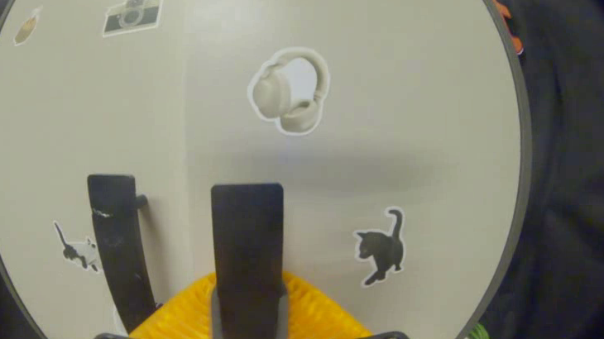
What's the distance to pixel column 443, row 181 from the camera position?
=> 17.0 centimetres
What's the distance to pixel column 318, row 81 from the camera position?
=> 15.5 centimetres
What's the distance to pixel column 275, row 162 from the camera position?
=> 15.7 centimetres
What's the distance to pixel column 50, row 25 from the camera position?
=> 12.1 centimetres
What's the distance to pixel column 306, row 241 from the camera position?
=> 16.4 centimetres
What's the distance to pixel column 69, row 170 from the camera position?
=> 14.1 centimetres
